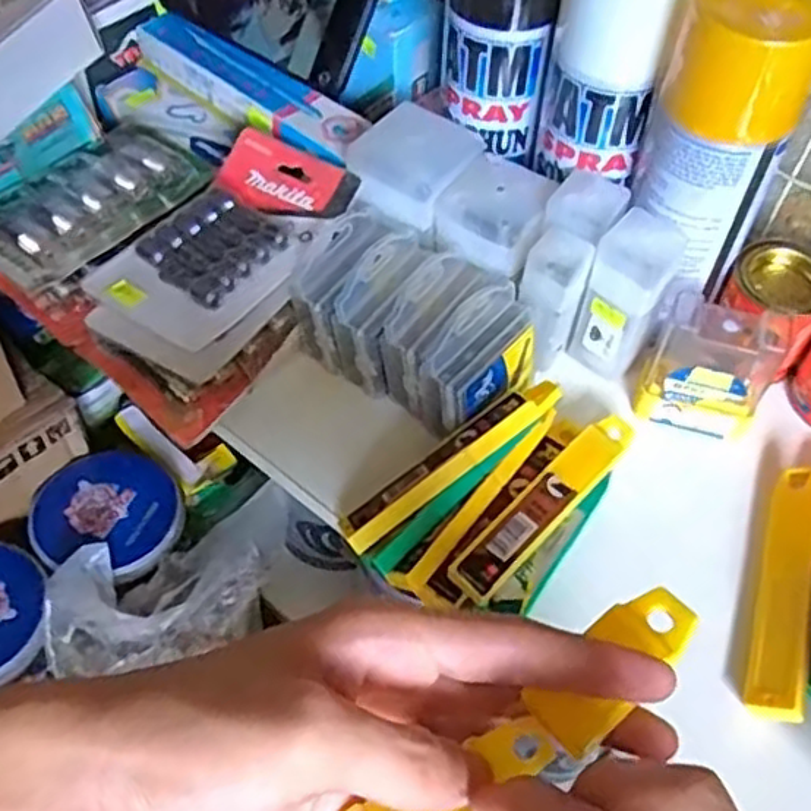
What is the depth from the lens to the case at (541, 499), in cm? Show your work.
Edge pixels: (626, 420), (463, 592)
Real size parallel to the image plane ~ 12.1 cm
Size in pixels = sqrt((626 - 463)**2 + (592 - 420)**2) = 237 px
Focal length ~ 850 px
Distance from the camera = focal length * real size / size in pixels = 850 * 12.1 / 237 = 43.4 cm
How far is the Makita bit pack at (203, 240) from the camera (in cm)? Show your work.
Edge pixels: (135, 324), (316, 159)
Real size parallel to the image plane ~ 13.7 cm
Size in pixels = sqrt((316 - 135)**2 + (324 - 159)**2) = 245 px
Distance from the camera = focal length * real size / size in pixels = 850 * 13.7 / 245 = 47.5 cm
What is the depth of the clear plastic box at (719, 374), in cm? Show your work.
Edge pixels: (728, 308), (692, 431)
Real size parallel to the image plane ~ 7.0 cm
Size in pixels = sqrt((728 - 692)**2 + (431 - 308)**2) = 128 px
Distance from the camera = focal length * real size / size in pixels = 850 * 7.0 / 128 = 46.5 cm
